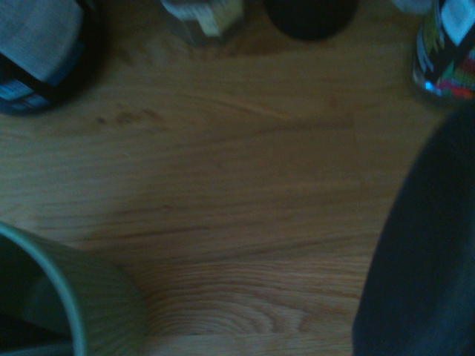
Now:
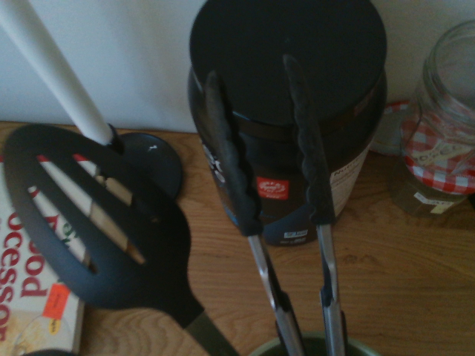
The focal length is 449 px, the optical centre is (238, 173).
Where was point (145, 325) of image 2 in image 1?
out of view
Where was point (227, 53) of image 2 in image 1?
out of view
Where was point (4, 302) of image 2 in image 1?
out of view
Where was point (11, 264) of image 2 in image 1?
out of view
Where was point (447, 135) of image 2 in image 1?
out of view
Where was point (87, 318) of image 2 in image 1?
out of view
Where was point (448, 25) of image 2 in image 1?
out of view
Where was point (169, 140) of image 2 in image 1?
out of view
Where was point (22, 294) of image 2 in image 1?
out of view
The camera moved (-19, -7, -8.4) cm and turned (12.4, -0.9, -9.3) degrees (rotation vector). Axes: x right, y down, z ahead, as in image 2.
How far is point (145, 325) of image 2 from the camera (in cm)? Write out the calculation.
Match in image 1: out of view, so can't triangulate
Depth by eye: about 39.3 cm
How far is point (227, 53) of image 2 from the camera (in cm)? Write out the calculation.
Match in image 1: out of view, so can't triangulate
Depth by eye: about 22.9 cm
